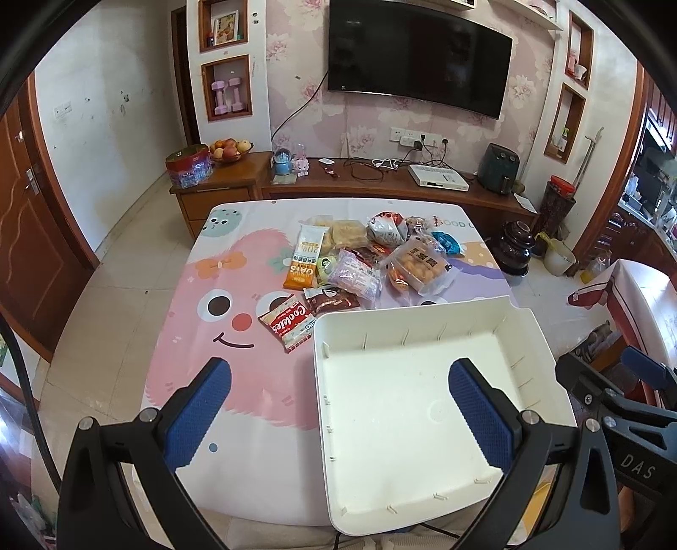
Prompt: Say which is nearer to the lens: the dark pot at x=518, y=250 or the pink cartoon cloth at x=237, y=305.
Response: Of the two, the dark pot at x=518, y=250 and the pink cartoon cloth at x=237, y=305, the one nearest the camera is the pink cartoon cloth.

Prompt: which one closer to camera, the purple bag at x=354, y=275 or the wooden TV cabinet at x=363, y=186?
Response: Measured from the camera, the closer of the purple bag at x=354, y=275 and the wooden TV cabinet at x=363, y=186 is the purple bag.

Prompt: How far off is the white plastic bin at x=415, y=406 from whoever took this picture, in cm?
Response: As far as I can tell, the white plastic bin at x=415, y=406 is 30.7 cm from the camera.

